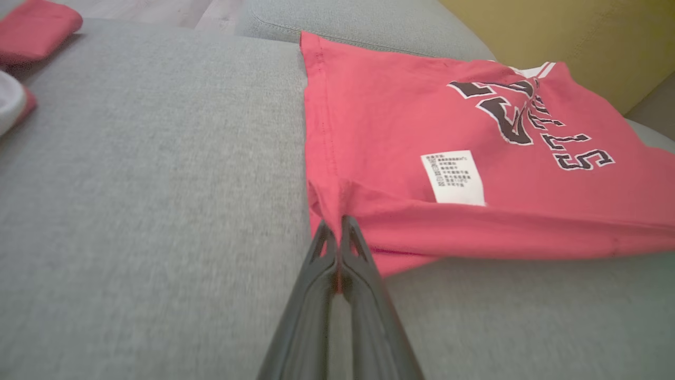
[INFO] the spot at (462,190)-the spot at (228,92) closer to camera: spot at (462,190)
[INFO] the spot at (181,155)-the spot at (245,334) closer to camera: spot at (245,334)
[INFO] the spot at (253,113)-the spot at (187,313) closer to camera: spot at (187,313)
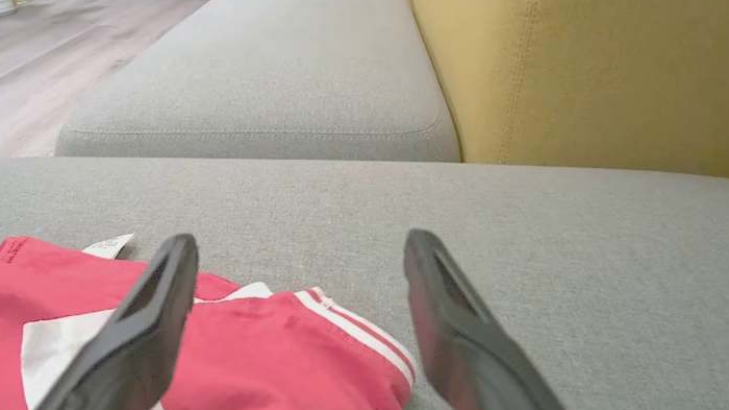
[INFO] the spot at (437,173)-the spot at (50,124) closer to camera: spot at (437,173)
[INFO] the spot at (659,95)-the spot at (101,149) closer to camera: spot at (659,95)
[INFO] the spot at (251,88)-the spot at (281,37) closer to camera: spot at (251,88)
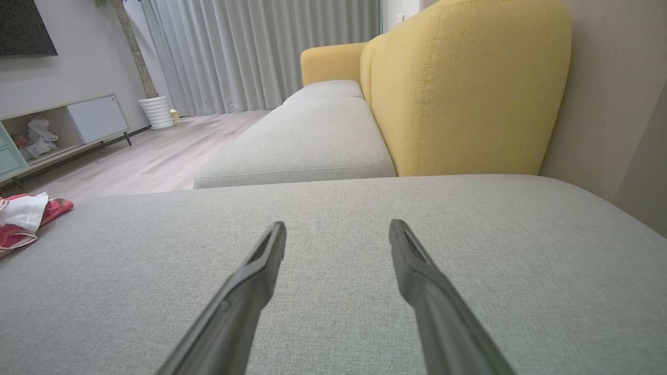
[INFO] the spot at (113,147)-the spot at (295,296) closer to camera: spot at (295,296)
[INFO] the spot at (267,167)-the spot at (528,22) closer to camera: spot at (528,22)
[INFO] the spot at (362,186)-the spot at (544,357) closer to camera: spot at (544,357)
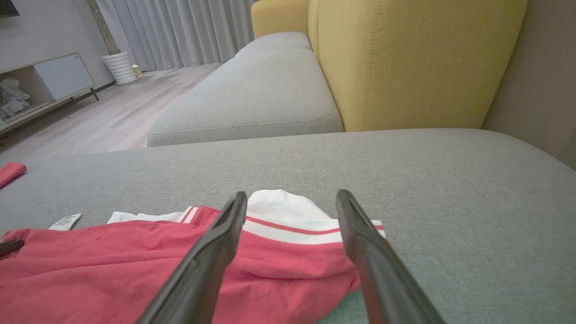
[INFO] the spot at (351,182)-the spot at (279,272) closer to camera: spot at (279,272)
[INFO] the spot at (116,313)-the spot at (345,99) closer to camera: spot at (116,313)
[INFO] the spot at (105,130)-the spot at (237,145) closer to camera: spot at (237,145)
